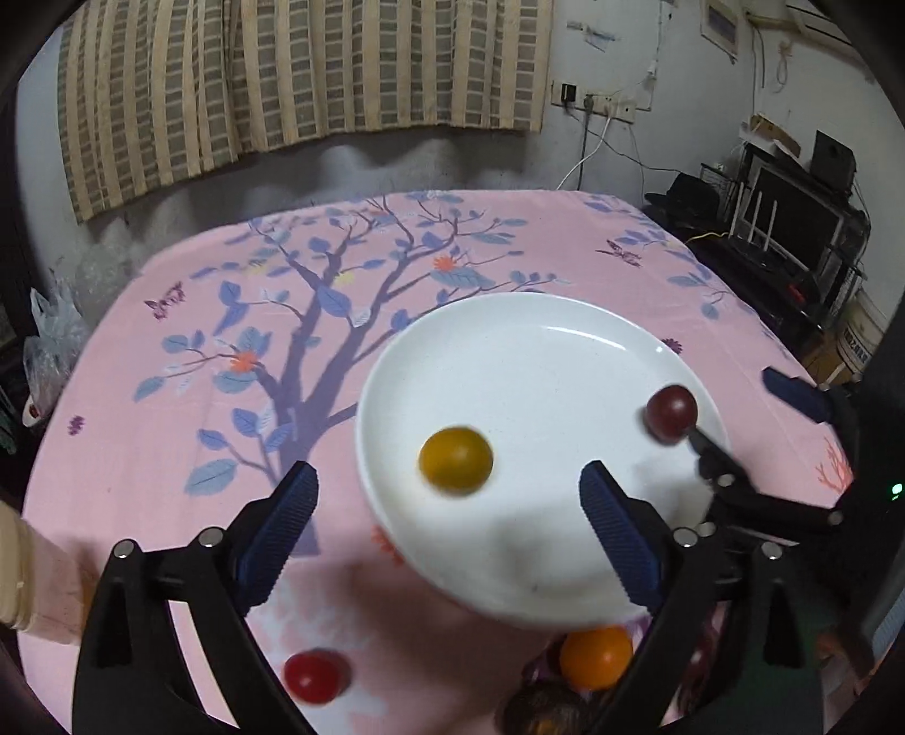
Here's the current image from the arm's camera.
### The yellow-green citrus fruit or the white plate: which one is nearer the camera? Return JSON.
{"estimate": "yellow-green citrus fruit"}

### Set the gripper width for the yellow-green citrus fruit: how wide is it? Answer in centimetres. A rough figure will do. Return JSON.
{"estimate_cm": 4}

